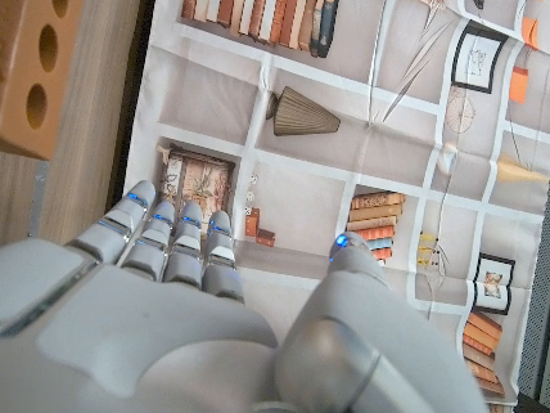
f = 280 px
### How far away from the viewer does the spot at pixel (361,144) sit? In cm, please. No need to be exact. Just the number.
55

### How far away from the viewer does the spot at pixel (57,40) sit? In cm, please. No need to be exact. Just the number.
14

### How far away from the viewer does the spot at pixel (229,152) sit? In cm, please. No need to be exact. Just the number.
48

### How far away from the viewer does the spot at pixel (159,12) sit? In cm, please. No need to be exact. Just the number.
42

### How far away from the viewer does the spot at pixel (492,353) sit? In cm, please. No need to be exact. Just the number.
66

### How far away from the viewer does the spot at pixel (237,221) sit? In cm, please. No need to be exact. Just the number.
48

